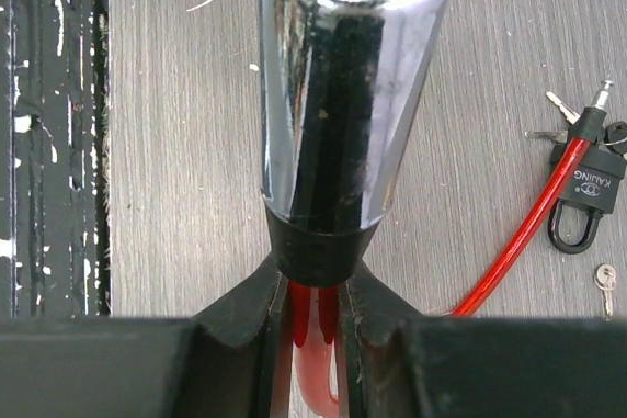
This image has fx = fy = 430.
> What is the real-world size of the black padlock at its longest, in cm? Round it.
9
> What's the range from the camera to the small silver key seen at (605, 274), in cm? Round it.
37
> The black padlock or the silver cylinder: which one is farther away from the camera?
black padlock
